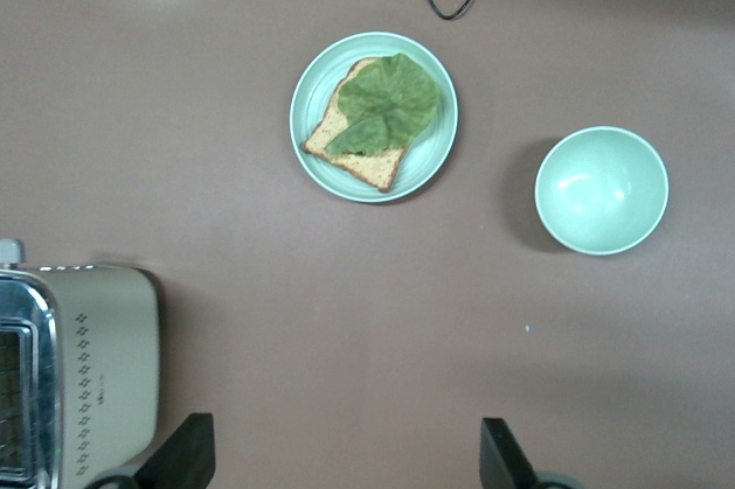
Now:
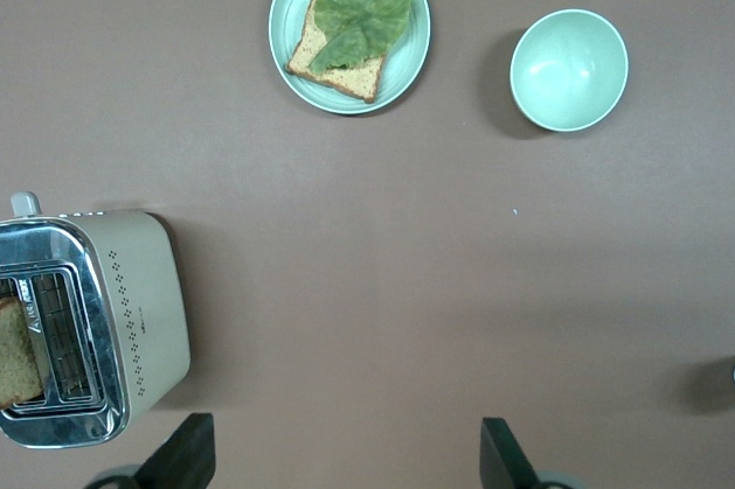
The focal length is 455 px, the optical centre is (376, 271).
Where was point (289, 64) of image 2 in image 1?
[305, 143]
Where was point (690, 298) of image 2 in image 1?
[723, 460]
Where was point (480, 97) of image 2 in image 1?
[503, 202]
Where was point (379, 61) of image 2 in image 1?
[399, 152]
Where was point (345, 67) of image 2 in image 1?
[362, 153]
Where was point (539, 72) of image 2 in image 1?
[569, 185]
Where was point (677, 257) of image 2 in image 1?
[710, 409]
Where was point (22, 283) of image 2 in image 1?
out of view
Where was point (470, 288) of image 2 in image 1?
[466, 405]
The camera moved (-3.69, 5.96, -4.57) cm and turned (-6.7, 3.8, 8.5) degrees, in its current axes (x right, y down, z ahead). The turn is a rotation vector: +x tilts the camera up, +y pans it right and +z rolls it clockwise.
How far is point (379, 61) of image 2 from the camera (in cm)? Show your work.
Same point in image 1: (399, 152)
Lens distortion: small
With the camera's turn undone = (399, 152) rotated by (6.7, -3.8, -8.5) degrees = (347, 93)
Parallax in x = 347 - 379 = -32 px
Pixels from centre = 347 - 376 = -29 px
Depth = (focal length * move right - pixels from centre * move ahead) / parallax = (455 * (-3.69) - (-29) * (-4.57)) / (-32) = (-1678.95 - 132.53) / (-32) = -1811.48 / (-32) = 56.6 cm
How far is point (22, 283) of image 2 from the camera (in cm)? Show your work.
Same point in image 1: out of view, so can't triangulate
Depth by eye ≈ 45.6 cm
